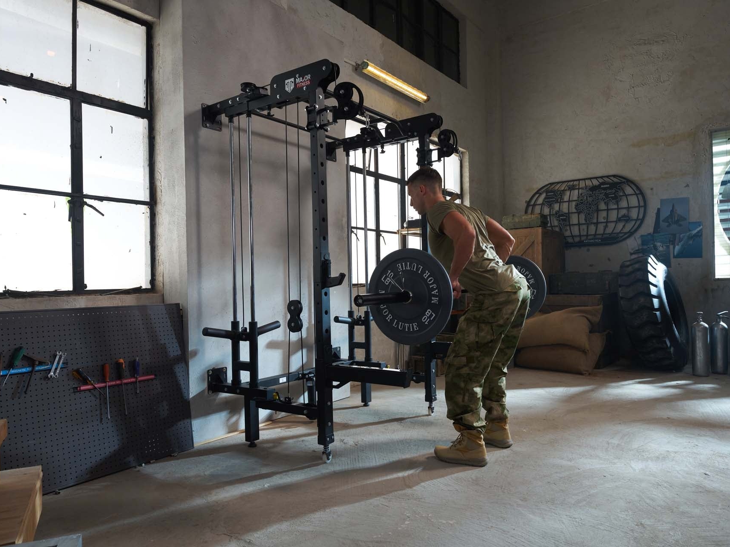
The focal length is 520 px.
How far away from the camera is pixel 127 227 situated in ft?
10.5

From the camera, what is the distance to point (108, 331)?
2.81m

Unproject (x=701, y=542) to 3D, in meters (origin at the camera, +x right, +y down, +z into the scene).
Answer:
(1.22, 0.97, 1.86)

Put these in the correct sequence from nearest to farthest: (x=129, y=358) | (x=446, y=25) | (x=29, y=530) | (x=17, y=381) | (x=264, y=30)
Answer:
(x=29, y=530), (x=17, y=381), (x=129, y=358), (x=264, y=30), (x=446, y=25)

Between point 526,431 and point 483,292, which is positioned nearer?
point 483,292

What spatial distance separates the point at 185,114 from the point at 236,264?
98 cm

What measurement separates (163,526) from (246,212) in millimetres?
2031

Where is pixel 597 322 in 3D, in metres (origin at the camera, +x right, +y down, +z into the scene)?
(2.40, 0.50, 5.32)

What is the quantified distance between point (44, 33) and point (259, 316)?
2.05 meters

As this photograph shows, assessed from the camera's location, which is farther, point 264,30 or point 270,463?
point 264,30

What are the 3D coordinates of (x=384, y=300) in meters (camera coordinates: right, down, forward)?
(0.10, 0.14, 2.65)

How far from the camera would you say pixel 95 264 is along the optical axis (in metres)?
3.05

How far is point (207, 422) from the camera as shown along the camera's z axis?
3234 millimetres

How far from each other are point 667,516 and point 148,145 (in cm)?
341

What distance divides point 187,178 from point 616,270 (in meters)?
5.39

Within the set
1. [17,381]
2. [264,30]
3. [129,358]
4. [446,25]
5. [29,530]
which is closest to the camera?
[29,530]

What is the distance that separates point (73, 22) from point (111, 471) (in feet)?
8.20

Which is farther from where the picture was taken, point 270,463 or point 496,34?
point 496,34

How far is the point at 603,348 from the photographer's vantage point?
216 inches

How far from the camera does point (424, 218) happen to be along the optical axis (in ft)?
12.9

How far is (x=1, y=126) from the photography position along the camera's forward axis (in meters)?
2.67

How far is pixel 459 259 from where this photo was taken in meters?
2.58

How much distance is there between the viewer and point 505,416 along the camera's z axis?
118 inches
